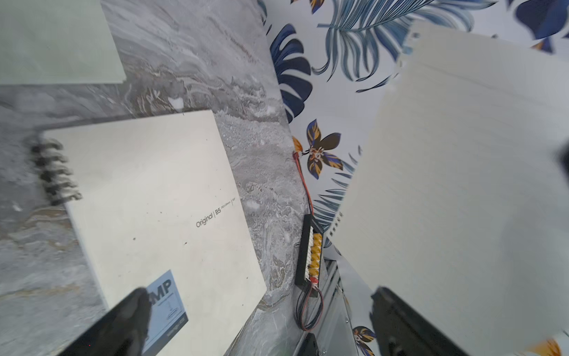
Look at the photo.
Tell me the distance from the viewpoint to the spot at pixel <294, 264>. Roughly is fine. 448mm, roughly.
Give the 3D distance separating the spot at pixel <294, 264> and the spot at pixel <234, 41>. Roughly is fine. I get 391mm.
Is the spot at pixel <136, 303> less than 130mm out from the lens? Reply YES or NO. YES
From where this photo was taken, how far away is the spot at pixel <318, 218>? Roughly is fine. 622mm.
